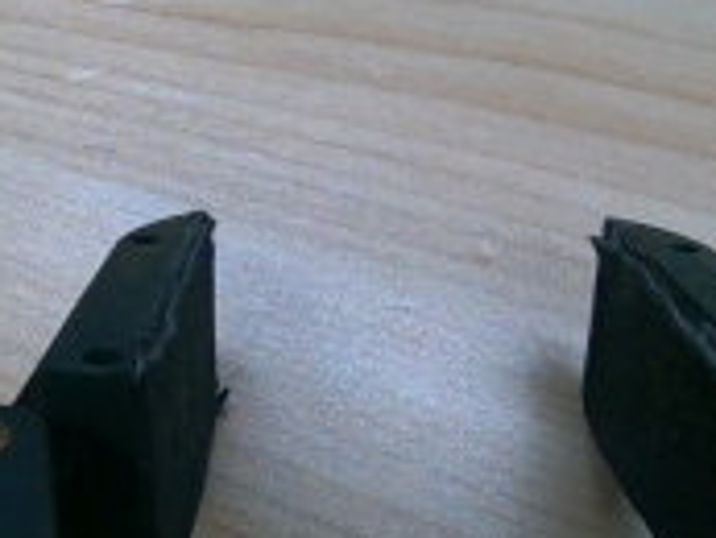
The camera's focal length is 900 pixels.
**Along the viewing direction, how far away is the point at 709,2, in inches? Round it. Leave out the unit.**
6

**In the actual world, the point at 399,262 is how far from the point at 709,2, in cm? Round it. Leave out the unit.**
7

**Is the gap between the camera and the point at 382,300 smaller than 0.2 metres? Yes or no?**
yes

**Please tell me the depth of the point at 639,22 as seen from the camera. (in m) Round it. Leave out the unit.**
0.14

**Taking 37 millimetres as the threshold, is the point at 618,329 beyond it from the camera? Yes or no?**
yes

